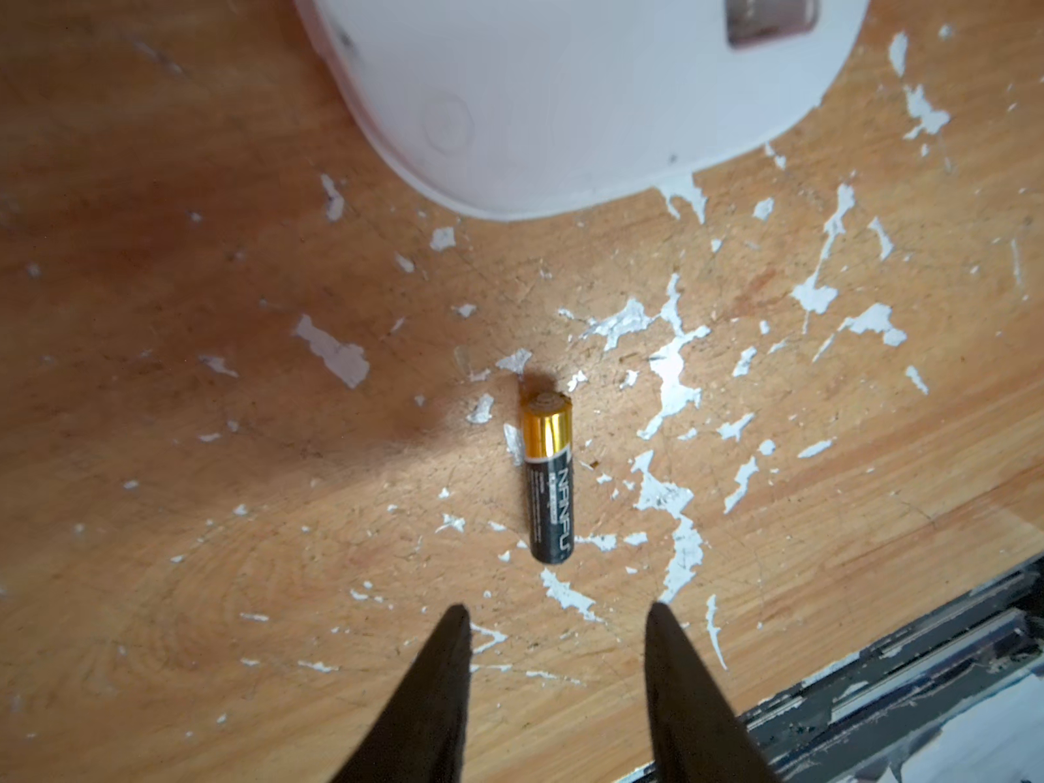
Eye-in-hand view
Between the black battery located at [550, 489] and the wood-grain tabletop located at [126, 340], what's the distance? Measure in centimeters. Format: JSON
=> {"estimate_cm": 10.1}
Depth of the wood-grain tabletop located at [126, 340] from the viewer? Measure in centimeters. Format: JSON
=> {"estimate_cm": 9.3}
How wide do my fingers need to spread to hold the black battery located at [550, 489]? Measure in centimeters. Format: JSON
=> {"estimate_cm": 1.3}
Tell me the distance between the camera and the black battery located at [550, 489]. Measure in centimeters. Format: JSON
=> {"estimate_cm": 12.1}
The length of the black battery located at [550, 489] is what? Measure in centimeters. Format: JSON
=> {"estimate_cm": 5.0}
